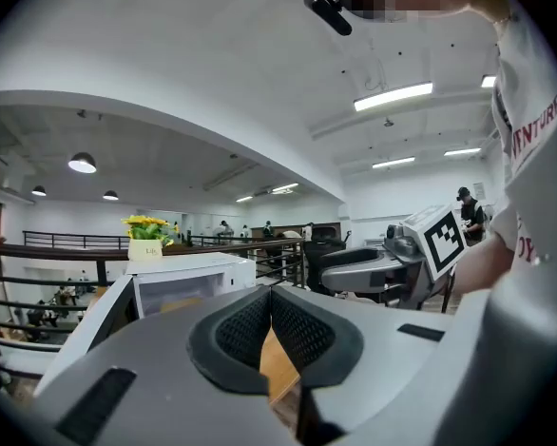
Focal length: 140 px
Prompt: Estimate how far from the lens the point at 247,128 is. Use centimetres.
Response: About 155.6 centimetres from the camera.

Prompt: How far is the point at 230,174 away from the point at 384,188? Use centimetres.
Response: Estimated: 521.8 centimetres.

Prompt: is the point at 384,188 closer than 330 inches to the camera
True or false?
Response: True.

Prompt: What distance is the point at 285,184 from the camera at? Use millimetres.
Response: Estimated at 5217 millimetres.

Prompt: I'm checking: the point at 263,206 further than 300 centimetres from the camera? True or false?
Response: True.

